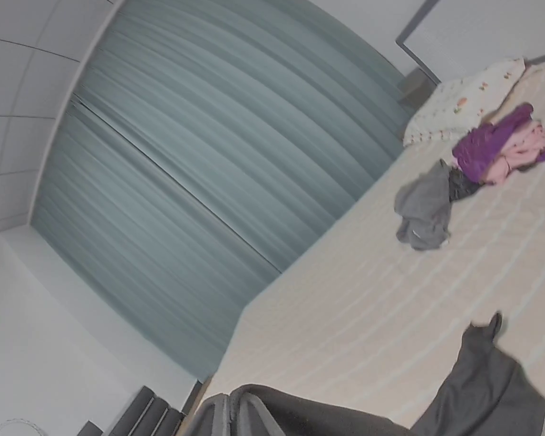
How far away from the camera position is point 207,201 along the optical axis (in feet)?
6.231

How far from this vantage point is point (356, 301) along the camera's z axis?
2.240 ft

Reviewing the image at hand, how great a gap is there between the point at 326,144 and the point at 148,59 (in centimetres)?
154.6

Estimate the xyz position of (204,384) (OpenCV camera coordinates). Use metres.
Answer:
(-0.706, 1.814, 2.233)

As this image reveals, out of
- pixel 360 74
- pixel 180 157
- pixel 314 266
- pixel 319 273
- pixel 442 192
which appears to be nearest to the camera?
pixel 442 192

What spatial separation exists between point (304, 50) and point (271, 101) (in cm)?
44.8

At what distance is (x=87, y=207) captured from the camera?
201.4 cm

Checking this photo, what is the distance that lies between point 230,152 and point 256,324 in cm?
121.8

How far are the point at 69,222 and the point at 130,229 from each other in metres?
0.850

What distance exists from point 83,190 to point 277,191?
1848 mm

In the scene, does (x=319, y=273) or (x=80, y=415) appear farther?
(x=80, y=415)

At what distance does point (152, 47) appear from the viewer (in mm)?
1697

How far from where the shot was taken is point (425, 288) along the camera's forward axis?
50.5 cm

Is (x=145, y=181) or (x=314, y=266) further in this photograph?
(x=145, y=181)

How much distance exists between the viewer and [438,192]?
651mm

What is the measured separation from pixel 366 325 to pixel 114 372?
2563mm

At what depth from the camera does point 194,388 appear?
217.2cm

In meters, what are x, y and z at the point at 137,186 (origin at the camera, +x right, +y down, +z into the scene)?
(-1.135, -0.311, 1.927)

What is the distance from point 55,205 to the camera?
2.057m

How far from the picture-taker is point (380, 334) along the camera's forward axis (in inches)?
19.80

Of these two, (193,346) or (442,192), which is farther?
(193,346)

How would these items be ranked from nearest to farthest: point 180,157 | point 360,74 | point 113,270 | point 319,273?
point 319,273, point 360,74, point 180,157, point 113,270

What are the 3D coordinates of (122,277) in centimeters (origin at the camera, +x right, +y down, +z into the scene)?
(-149.9, 55.6, 212.6)
